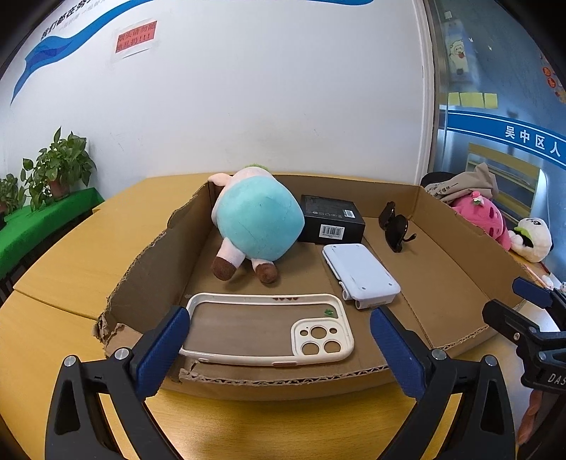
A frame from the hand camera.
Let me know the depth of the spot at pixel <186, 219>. The picture puts the spot at pixel <186, 219> at a depth of 241 millimeters.
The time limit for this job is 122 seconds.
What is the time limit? The time limit is 122 seconds.
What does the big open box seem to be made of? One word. Cardboard
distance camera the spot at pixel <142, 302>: The camera sees the spot at pixel <142, 302> at a depth of 142 millimeters.
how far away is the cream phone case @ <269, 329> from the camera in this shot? The camera sees the cream phone case @ <269, 329> at a depth of 189 millimeters.
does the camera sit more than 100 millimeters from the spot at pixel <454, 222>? Yes.
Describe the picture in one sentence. An open brown box on a yellowish table holds a blue plush toy, a black box, a cream phone case and a few other items, with black and blue grippers at the edges.
